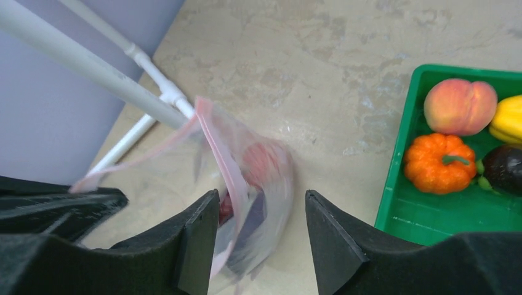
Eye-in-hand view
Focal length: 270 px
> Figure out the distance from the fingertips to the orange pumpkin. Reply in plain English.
Something like 289 mm.
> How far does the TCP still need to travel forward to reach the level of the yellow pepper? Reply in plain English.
Approx. 168 mm.
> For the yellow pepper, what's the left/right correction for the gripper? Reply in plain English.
301 mm to the right, more or less.
